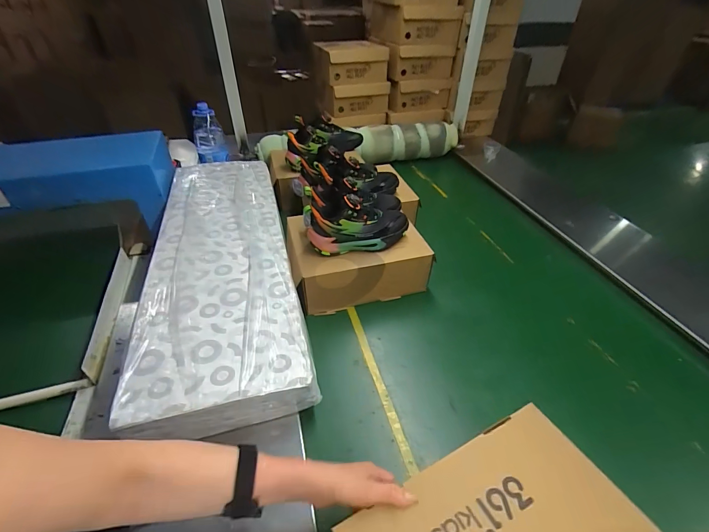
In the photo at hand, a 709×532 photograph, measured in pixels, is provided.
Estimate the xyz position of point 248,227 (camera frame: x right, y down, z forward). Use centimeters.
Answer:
(-25.7, -9.2, 85.6)

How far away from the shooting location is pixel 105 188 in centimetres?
98.8

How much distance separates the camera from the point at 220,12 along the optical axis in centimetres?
87.8

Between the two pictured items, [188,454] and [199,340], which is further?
[199,340]

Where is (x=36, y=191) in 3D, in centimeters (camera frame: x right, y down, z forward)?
(-90.9, -21.4, 101.1)

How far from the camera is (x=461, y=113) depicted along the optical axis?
1.499 metres

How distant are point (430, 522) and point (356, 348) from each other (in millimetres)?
372

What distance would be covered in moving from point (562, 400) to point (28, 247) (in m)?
1.400

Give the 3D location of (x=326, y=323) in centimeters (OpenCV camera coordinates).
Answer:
(-6.3, 12.7, 78.3)

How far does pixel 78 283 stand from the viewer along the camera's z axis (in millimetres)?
950

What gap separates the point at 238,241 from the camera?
0.820 m

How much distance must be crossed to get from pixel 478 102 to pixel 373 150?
0.620m

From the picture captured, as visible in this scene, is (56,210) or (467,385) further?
(56,210)

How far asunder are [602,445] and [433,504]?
0.372 meters

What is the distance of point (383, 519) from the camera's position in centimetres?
38.9

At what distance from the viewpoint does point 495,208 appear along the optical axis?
45.49 inches

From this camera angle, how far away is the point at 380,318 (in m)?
0.799

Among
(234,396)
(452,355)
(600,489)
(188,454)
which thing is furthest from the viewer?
(452,355)

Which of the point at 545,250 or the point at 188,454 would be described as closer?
the point at 188,454

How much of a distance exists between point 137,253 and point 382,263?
0.728 meters

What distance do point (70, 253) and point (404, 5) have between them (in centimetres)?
154.9

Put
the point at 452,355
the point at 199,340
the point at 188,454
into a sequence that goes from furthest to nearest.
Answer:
the point at 452,355 → the point at 199,340 → the point at 188,454

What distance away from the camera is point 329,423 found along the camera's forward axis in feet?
1.948
